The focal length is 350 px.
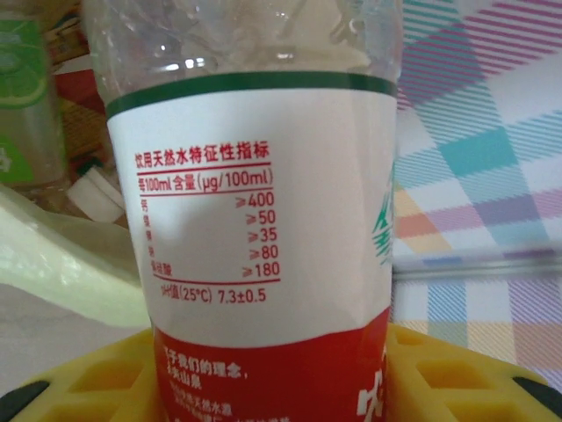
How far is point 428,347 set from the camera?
7.4cm

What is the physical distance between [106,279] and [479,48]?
43.6 cm

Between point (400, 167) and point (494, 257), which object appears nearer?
point (400, 167)

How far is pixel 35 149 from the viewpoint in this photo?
16.5 cm

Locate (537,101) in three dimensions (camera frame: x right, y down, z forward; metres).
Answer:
(0.317, -0.134, 0.413)

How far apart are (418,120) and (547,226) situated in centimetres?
36.9

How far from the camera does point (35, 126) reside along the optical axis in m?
0.161

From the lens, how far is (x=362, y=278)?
0.207 feet

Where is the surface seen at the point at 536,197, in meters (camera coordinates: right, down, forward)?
(0.431, -0.024, 0.566)

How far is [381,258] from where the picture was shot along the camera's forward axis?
67mm

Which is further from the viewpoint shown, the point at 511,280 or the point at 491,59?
the point at 511,280

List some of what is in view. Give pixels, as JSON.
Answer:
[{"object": "clear plastic bottle", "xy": [255, 211]}]

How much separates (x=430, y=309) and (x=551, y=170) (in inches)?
17.90

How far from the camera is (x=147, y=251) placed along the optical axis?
63 mm

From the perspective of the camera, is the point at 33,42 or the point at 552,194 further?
the point at 552,194

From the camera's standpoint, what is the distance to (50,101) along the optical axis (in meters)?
0.168

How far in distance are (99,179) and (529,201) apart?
65.3 centimetres

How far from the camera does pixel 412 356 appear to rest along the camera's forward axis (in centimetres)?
7.0
